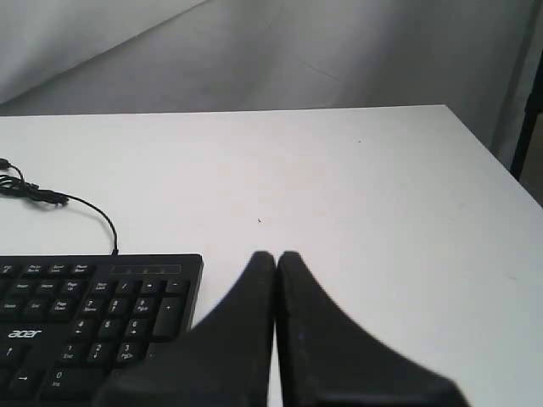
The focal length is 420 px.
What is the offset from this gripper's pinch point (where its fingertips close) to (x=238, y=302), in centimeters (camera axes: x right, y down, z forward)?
(-0.8, -1.0, -3.5)

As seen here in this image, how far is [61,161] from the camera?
21.77 inches

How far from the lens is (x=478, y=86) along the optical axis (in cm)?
87.0

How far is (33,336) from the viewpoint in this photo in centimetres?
29.4

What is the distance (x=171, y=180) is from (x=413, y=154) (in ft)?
1.046

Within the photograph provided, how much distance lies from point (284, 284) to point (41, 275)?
31.5 centimetres

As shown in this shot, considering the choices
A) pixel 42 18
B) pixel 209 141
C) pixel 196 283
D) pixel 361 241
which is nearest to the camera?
pixel 196 283

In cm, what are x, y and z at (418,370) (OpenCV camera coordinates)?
(2.1, 2.6, 6.0)

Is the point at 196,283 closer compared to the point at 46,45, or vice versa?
the point at 196,283

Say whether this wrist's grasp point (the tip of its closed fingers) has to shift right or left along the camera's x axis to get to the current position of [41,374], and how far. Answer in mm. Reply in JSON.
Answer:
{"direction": "left", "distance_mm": 149}

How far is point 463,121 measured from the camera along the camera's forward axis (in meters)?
0.941

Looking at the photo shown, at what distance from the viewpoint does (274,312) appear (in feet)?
0.327

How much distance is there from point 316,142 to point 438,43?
16.48 inches

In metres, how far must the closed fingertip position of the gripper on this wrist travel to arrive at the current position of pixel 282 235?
0.302

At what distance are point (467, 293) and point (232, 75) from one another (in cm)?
67.9

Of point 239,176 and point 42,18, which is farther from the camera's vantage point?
point 42,18

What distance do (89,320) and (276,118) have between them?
443 mm

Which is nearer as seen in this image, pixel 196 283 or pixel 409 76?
pixel 196 283

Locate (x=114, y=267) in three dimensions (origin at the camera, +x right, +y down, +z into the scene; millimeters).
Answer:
(-130, 67, 349)

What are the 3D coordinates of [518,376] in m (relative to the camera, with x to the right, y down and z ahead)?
(0.172, 0.132, 0.292)

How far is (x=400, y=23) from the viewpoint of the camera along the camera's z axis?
32.23 inches

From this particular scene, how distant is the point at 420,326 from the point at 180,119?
48.1 cm

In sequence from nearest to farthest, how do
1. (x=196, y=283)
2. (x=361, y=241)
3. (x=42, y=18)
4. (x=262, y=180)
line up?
1. (x=196, y=283)
2. (x=361, y=241)
3. (x=262, y=180)
4. (x=42, y=18)

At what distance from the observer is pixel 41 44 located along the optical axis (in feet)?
2.764

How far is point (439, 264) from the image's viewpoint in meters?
0.386

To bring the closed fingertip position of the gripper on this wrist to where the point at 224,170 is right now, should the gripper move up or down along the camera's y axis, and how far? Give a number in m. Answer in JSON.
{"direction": "up", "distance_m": 0.054}

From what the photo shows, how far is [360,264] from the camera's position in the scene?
15.22 inches
